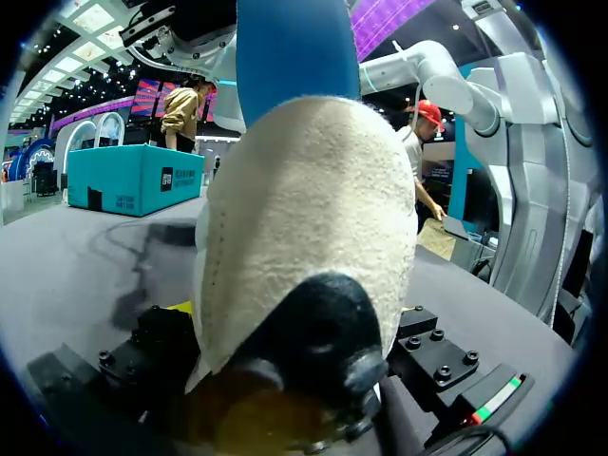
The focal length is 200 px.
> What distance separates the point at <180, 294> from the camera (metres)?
0.137 metres
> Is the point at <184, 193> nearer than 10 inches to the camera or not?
Nope
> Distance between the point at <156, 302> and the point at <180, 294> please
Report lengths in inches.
0.9 inches
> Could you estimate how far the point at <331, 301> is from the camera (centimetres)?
4.1 centimetres
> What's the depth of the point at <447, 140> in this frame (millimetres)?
2702 millimetres
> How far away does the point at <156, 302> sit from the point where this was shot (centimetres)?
11.7 centimetres
